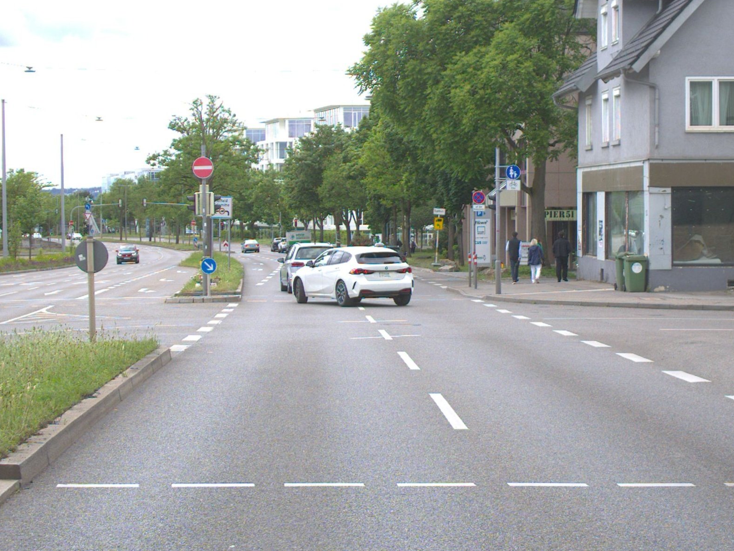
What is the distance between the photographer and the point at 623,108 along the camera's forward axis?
1946 inches

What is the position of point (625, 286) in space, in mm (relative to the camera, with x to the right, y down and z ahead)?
(7482, 319, 46362)

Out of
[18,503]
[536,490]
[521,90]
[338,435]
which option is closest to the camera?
[18,503]

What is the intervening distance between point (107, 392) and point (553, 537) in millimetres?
6623

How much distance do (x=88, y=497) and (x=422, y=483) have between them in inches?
85.8

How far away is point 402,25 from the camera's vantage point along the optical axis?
61.6 metres

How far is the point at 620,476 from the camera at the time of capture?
1070 cm

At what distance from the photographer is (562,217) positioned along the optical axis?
7472 cm

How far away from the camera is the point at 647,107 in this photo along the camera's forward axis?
46.1 m

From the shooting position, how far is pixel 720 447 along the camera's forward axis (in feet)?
40.8

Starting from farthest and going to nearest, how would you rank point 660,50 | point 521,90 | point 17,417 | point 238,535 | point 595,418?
point 521,90 > point 660,50 > point 595,418 > point 17,417 > point 238,535

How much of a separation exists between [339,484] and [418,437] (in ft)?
8.13

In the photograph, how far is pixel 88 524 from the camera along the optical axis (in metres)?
8.68

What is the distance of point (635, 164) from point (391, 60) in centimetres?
1783

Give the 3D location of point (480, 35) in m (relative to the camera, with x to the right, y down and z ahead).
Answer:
(4.31, -9.02, 60.72)

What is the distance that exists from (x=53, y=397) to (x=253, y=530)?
4.46m

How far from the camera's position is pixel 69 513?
9.06 meters

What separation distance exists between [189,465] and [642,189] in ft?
121

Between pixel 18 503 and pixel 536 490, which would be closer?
pixel 18 503

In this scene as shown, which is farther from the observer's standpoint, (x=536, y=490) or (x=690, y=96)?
(x=690, y=96)

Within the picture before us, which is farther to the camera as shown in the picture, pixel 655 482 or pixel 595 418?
pixel 595 418

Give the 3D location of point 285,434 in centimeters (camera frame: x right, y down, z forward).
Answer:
(-65, 126, 1273)

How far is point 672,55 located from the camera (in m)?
43.2
